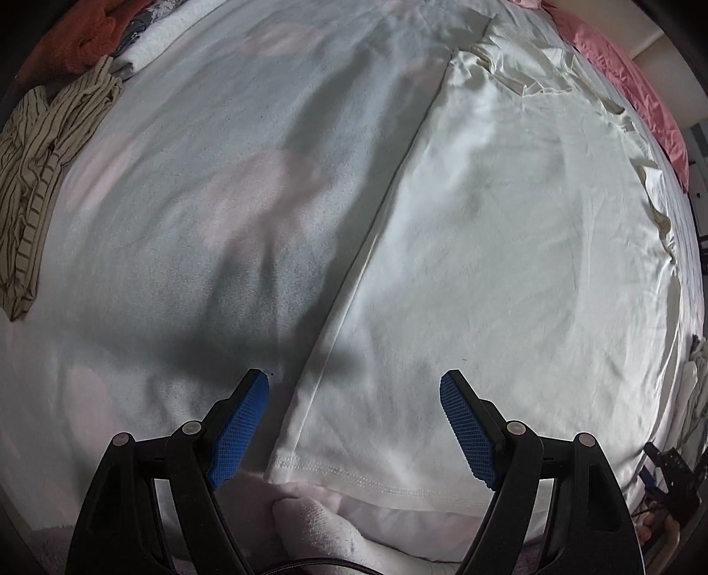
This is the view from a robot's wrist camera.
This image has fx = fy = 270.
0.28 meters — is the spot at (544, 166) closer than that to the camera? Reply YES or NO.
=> YES.
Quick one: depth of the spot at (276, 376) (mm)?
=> 126 millimeters.
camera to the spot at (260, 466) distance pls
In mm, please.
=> 119 millimeters.
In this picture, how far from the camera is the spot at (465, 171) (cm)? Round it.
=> 15 centimeters.
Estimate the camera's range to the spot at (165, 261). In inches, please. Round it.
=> 5 inches.
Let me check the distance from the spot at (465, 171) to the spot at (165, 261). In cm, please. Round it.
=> 19 centimeters.
